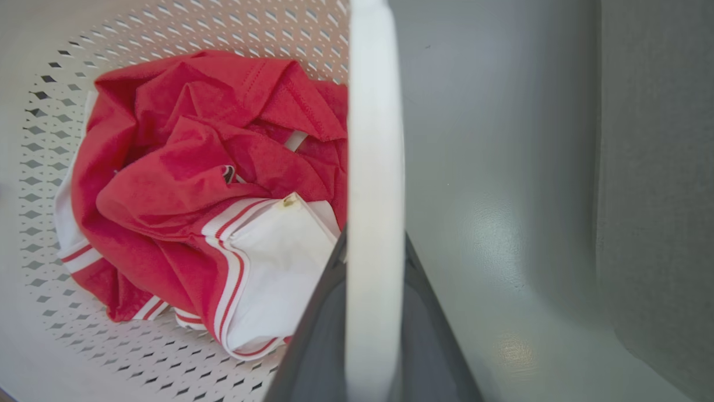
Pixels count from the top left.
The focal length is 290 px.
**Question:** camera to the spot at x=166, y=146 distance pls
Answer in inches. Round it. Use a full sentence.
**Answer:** The depth of the spot at x=166, y=146 is 6 in.

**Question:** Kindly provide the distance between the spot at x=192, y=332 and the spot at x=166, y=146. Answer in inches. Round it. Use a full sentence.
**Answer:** As the crow flies, the spot at x=192, y=332 to the spot at x=166, y=146 is 5 in.

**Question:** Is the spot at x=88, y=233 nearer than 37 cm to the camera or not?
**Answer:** Yes

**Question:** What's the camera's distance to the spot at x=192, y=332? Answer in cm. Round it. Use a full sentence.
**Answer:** The range from the camera to the spot at x=192, y=332 is 21 cm.

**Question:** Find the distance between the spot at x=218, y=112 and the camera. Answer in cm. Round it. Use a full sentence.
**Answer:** The spot at x=218, y=112 sits 18 cm from the camera.

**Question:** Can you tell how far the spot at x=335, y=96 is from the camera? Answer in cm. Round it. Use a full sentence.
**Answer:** Along the camera's viewing axis, the spot at x=335, y=96 is 21 cm out.

